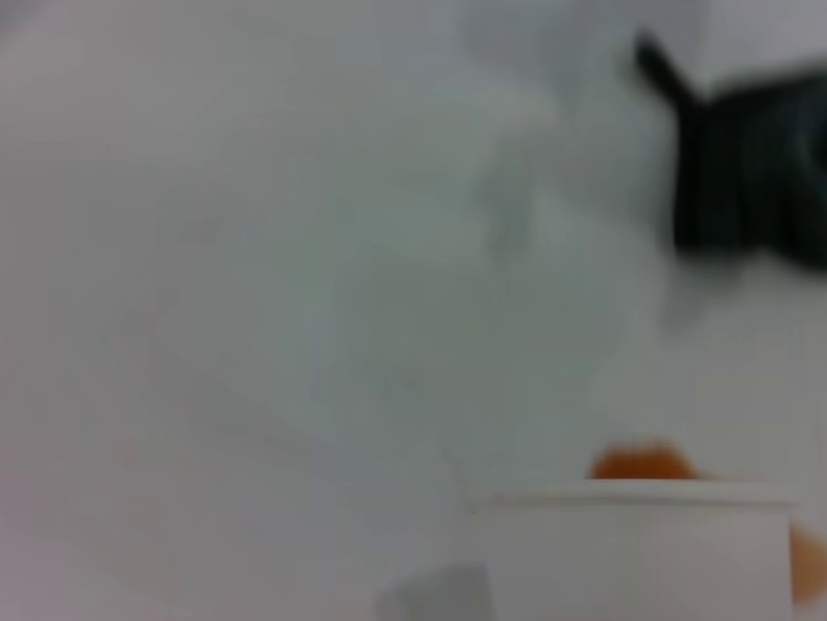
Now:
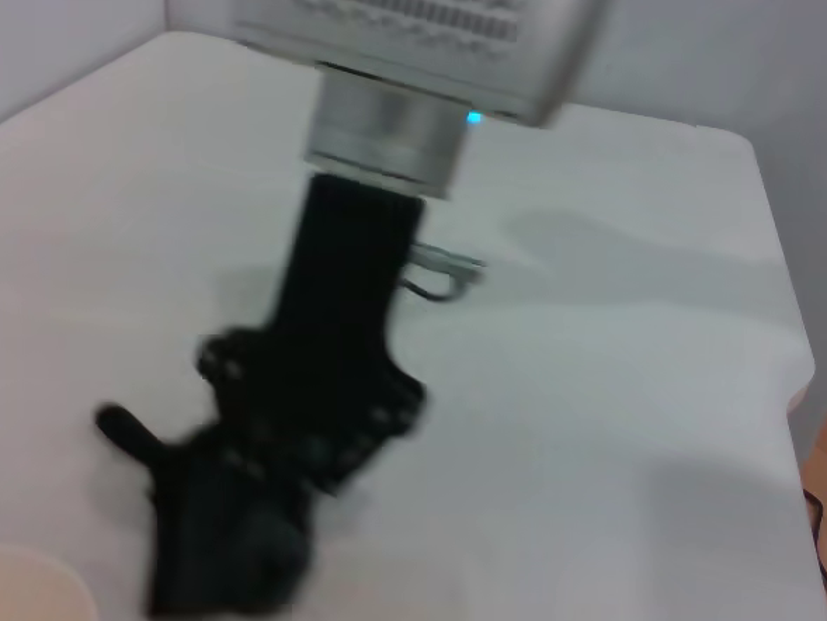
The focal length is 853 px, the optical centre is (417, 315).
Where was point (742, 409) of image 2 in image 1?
out of view
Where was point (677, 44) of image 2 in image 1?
out of view
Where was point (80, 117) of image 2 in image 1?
out of view
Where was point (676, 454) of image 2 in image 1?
out of view
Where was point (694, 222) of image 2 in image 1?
out of view
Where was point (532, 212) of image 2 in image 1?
out of view
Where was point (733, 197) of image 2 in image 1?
out of view
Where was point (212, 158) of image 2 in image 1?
out of view
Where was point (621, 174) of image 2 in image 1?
out of view
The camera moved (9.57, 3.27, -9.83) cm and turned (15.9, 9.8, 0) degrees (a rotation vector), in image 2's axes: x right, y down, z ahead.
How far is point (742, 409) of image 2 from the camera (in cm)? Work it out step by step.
Match in image 1: out of view, so can't triangulate
Estimated depth ≈ 47.6 cm
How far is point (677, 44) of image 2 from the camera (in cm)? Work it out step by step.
Match in image 1: out of view, so can't triangulate
Estimated depth ≈ 80.3 cm
